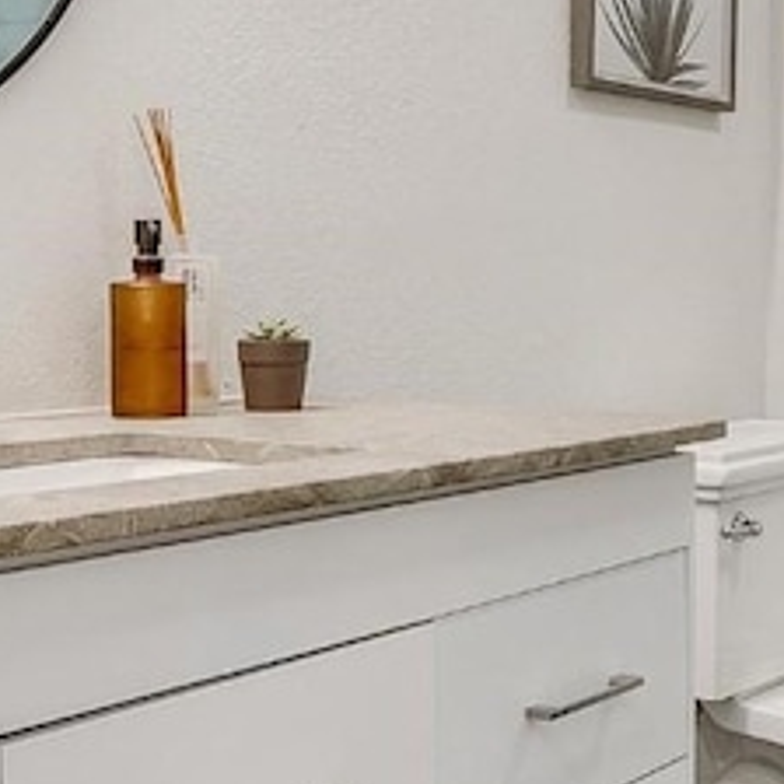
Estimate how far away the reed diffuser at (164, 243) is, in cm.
178.4
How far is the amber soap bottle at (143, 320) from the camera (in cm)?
169.3
